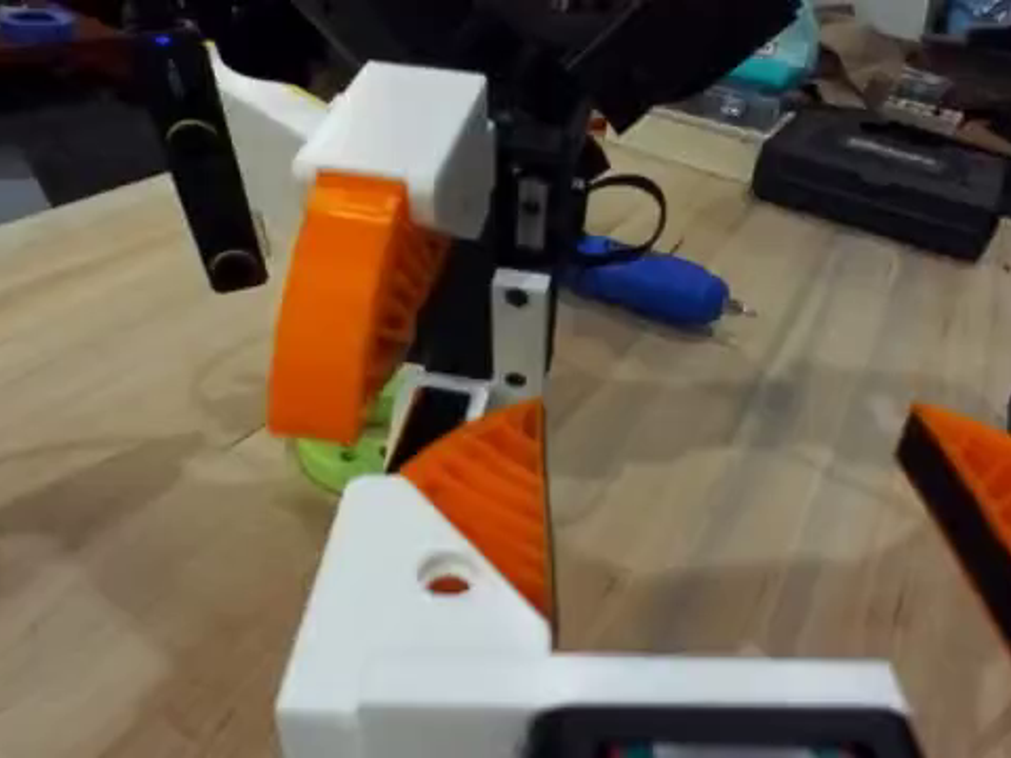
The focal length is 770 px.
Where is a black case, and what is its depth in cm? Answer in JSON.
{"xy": [858, 169], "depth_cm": 75.9}
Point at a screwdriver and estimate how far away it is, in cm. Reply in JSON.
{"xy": [658, 285], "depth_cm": 55.1}
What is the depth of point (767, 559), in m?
0.391
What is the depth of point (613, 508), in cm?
40.6
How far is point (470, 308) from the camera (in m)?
0.252
